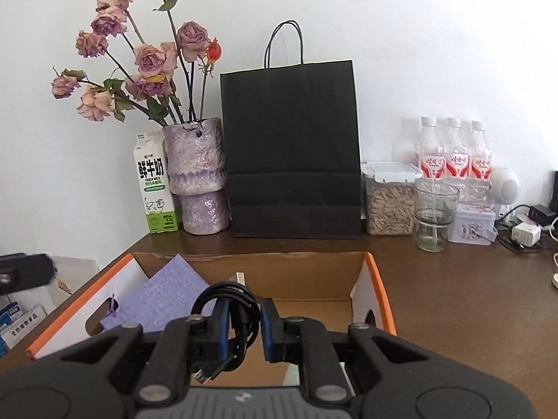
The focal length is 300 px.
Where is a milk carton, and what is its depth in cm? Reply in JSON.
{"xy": [155, 184], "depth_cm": 65.7}
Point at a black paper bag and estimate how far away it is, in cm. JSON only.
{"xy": [290, 148], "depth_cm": 53.1}
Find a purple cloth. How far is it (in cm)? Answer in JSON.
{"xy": [159, 296], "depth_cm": 37.1}
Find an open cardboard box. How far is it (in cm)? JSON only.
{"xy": [252, 275], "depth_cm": 39.2}
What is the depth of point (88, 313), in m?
0.315
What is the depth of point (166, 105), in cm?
55.4
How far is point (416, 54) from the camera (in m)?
0.467
